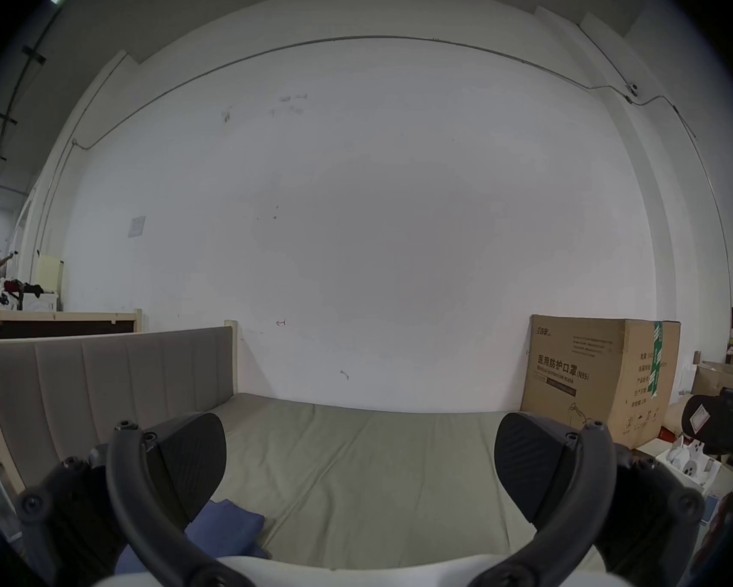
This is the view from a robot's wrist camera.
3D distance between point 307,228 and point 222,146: 95.6 cm
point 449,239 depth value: 112.1 cm
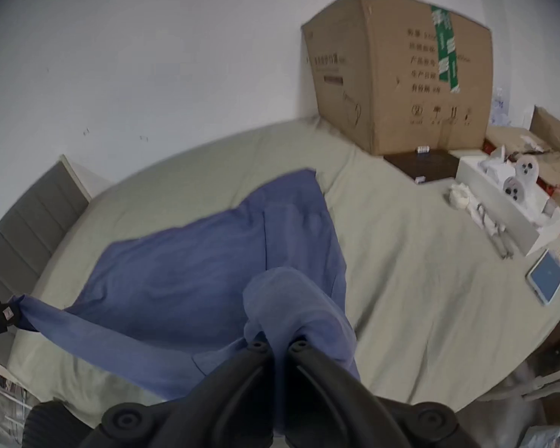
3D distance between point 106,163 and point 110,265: 93.9 cm
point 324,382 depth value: 6.0 cm
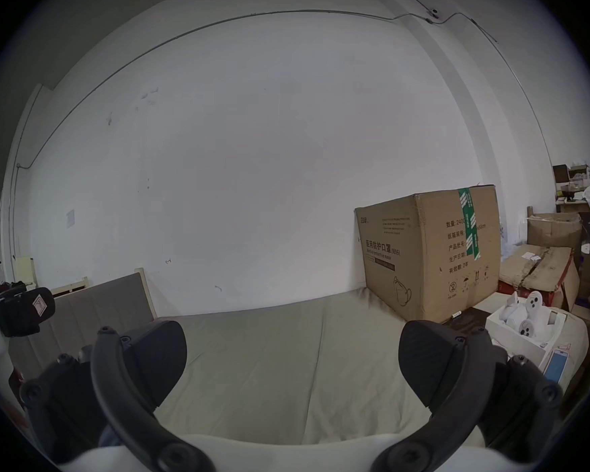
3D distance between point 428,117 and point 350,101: 70.3 cm
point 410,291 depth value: 62.8 cm
